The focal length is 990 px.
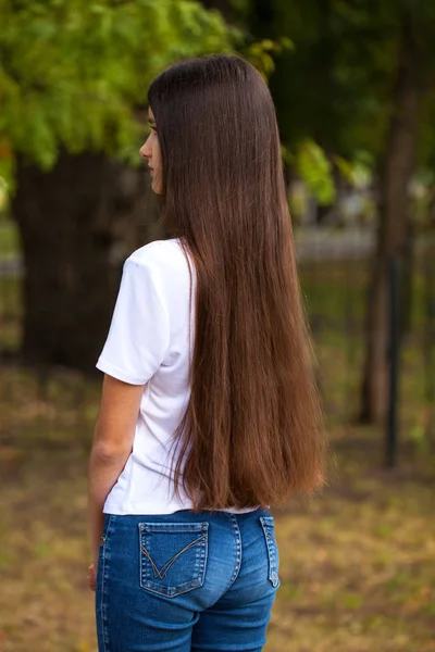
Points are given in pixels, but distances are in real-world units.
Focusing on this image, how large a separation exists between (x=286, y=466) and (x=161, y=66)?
10.0 feet

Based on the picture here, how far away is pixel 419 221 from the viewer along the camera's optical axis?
19.0 meters

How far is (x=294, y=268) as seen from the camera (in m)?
1.94

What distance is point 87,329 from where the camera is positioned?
9.52 m

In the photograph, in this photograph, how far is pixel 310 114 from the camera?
7.60 m

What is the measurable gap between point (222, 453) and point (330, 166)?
6.23 meters

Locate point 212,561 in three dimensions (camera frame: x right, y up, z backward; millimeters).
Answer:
(-9, -434, -1833)

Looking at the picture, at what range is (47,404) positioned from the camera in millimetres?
8508

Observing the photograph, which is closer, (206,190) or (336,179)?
(206,190)

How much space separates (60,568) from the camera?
520cm

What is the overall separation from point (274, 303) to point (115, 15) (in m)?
2.63

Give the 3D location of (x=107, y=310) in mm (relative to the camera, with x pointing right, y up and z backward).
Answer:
(-1032, 147, -9297)

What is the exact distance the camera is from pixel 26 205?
32.8ft

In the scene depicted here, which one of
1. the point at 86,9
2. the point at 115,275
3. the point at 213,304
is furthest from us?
the point at 115,275

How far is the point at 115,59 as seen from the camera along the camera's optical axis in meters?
4.75

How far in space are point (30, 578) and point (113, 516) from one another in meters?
3.40

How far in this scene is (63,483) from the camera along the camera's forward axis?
6.84 metres

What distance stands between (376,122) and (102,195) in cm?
271

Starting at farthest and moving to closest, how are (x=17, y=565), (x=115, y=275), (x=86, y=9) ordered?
(x=115, y=275) → (x=17, y=565) → (x=86, y=9)

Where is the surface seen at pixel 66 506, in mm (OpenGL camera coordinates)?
(-956, -1150, -6316)

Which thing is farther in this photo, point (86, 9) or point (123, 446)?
point (86, 9)

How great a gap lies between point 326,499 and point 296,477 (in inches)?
185

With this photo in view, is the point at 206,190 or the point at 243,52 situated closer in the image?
the point at 206,190
